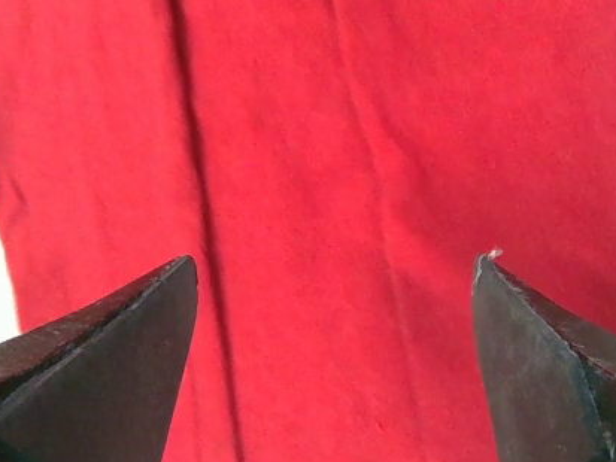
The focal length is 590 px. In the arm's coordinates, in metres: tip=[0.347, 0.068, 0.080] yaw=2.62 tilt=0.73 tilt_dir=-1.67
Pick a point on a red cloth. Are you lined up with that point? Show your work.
Red cloth: pixel (328, 72)
Where the gripper would land, going straight down: (401, 214)
Offset right in the image ≈ -0.025 m
Offset up in the image ≈ 0.049 m
Image right, in the arm's axes = (cos(yaw), sin(yaw)) = (cos(2.62), sin(2.62)) = (-0.867, 0.498)
Image up, in the arm's axes = (-sin(yaw), cos(yaw)) = (-0.498, -0.867)
Move = offset right × image right + offset up × image up = -0.025 × (-0.867, 0.498) + 0.049 × (-0.498, -0.867) = (-0.003, -0.055) m
Target = tip + move = (0.347, 0.068) + (-0.003, -0.055) = (0.344, 0.013) m
Distance to move = √((-0.003)² + (-0.055)²) = 0.055 m
Lined up (within 0.02 m)? 0.055 ≥ 0.02, so no
